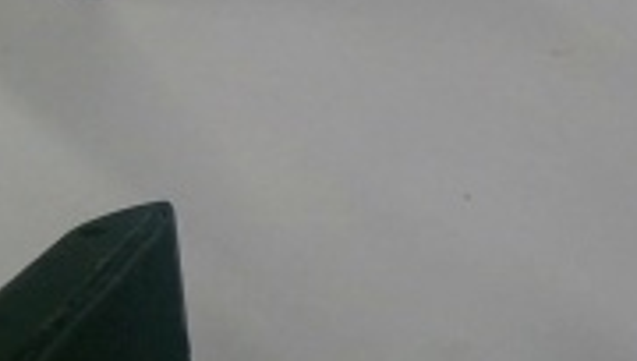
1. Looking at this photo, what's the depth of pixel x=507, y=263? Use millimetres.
175
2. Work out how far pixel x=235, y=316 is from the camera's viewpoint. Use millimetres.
160
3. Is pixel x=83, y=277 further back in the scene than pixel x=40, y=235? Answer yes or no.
no
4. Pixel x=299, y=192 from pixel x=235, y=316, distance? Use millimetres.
35
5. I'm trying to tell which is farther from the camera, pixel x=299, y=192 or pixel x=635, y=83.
pixel x=635, y=83
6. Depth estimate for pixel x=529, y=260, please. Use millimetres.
176
